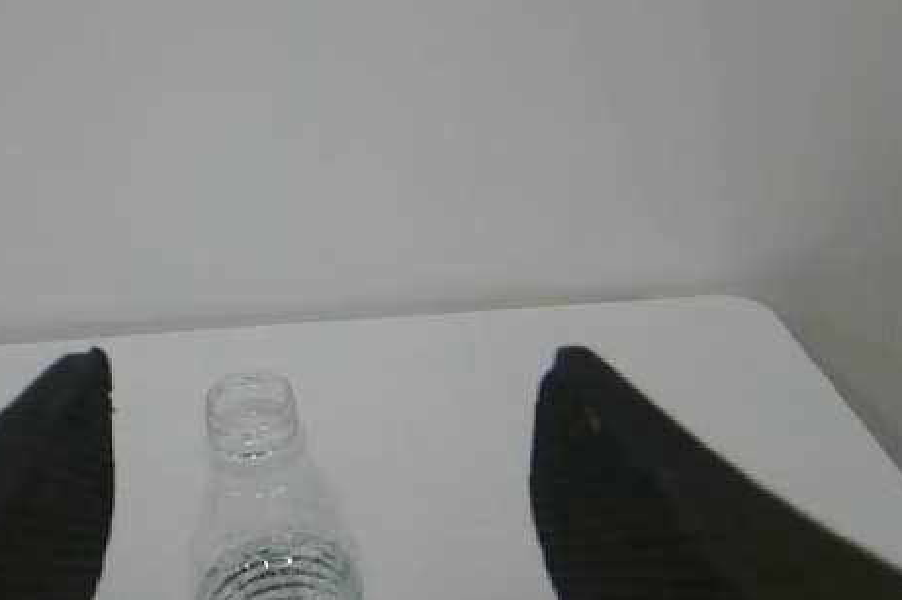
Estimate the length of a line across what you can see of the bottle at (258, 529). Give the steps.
Physical span ~ 5.2 cm
Edge pixels: (196, 529), (345, 529)
Span in the image = 345 - 196 = 149 px
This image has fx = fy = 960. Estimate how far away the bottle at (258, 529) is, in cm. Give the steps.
Depth = focal length * physical span / span in the image = 960 * 5.2 / 149 = 33.5 cm
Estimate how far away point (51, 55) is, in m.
0.575
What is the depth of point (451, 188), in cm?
62.4
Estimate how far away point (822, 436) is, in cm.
51.9
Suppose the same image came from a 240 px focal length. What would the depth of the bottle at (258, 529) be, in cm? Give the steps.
Depth = focal length * physical span / span in the image = 240 * 5.2 / 149 = 8.4 cm
